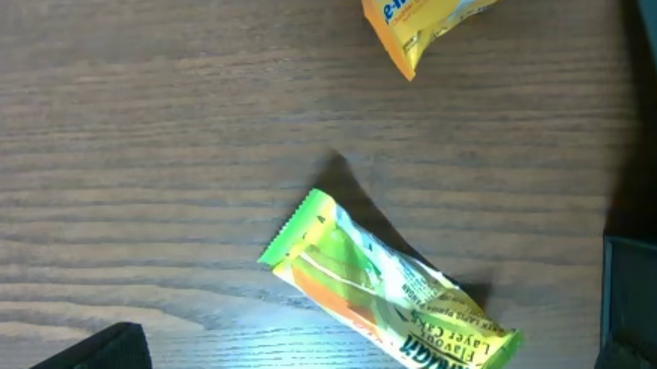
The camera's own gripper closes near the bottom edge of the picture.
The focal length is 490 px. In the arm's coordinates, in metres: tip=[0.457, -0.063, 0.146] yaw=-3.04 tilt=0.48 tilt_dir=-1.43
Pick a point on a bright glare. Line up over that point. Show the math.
Bright glare: at (216, 357)
Spot straight below the gripper: (372, 259)
Offset right in the picture ≈ -0.080 m
Offset up in the picture ≈ -0.056 m
Picture right, in the arm's axes = (cos(yaw), sin(yaw)) = (cos(-3.04), sin(-3.04)) = (-0.995, -0.101)
Picture up, in the arm's axes = (-sin(yaw), cos(yaw)) = (0.101, -0.995)
Move = offset right * picture right + offset up * picture up = -0.080 * (-0.995, -0.101) + (-0.056) * (0.101, -0.995) = (0.074, 0.064) m
Goal = tip + move = (0.457, -0.063) + (0.074, 0.064) = (0.531, 0.001) m
Length of the move = sqrt(0.074^2 + 0.064^2) = 0.098 m
Already lined up (within 0.02 m)? 0.098 >= 0.02, so no
